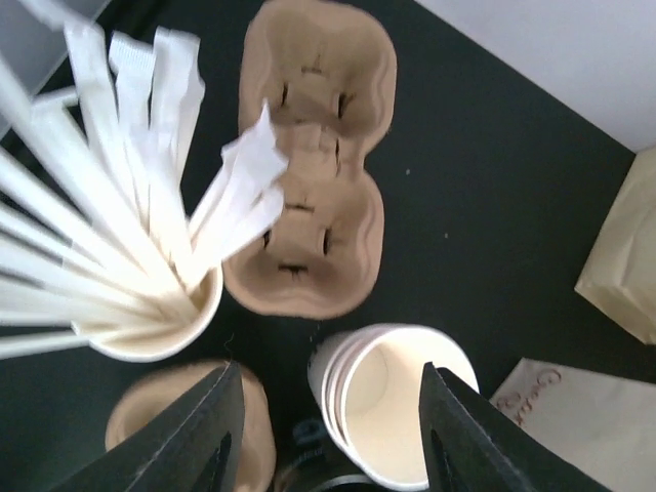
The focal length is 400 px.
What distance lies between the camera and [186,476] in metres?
0.06

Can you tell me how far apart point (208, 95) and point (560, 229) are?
397 millimetres

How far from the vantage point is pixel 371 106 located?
0.916 feet

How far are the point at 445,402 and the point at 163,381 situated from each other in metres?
0.24

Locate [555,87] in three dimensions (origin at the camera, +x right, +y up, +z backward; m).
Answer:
(0.263, 0.188, -0.465)

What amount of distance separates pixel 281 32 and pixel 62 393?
1.032 feet

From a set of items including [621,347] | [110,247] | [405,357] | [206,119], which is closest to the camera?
[110,247]

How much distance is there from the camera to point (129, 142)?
16.9 centimetres

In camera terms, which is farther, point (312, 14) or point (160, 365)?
point (160, 365)

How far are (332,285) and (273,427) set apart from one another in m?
0.15

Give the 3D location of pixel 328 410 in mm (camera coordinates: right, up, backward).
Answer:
(-1, -96, -238)

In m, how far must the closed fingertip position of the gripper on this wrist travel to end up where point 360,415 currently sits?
0.25

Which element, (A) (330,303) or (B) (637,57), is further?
(B) (637,57)

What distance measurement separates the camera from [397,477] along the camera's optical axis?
0.22 m

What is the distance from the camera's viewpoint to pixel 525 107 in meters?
0.46

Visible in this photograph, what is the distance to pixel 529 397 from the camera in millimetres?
360

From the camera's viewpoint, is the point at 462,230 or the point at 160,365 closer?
the point at 160,365

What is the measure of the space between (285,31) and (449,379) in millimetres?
266

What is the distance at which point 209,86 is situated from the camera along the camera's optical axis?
37.0 cm

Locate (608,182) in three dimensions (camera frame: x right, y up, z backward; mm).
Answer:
(333, 79, -476)

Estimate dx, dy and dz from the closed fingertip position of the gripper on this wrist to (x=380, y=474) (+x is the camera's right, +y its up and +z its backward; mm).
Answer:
(28, -91, -124)

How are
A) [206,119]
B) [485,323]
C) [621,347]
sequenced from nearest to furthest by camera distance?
1. [206,119]
2. [485,323]
3. [621,347]

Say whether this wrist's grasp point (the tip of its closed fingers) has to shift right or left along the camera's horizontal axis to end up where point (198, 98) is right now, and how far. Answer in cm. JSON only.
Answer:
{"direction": "left", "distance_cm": 5.7}

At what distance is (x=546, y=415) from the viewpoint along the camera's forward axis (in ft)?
1.08

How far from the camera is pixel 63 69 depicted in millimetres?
362

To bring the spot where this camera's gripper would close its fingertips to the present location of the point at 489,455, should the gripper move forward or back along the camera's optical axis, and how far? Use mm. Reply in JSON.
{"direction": "back", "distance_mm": 39}

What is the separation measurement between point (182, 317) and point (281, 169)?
147mm
